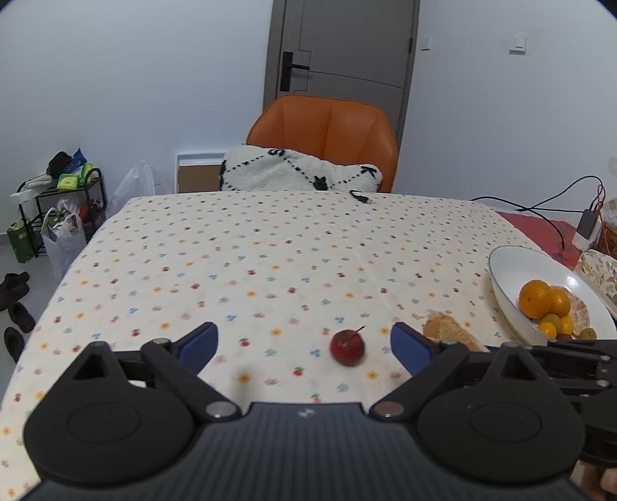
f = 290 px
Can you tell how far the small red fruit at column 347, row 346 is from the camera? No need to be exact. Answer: Approximately 19 centimeters
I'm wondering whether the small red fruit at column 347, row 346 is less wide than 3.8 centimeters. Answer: Yes
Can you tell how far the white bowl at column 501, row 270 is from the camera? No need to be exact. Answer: Approximately 28 centimeters
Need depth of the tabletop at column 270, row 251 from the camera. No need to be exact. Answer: Approximately 32 centimeters
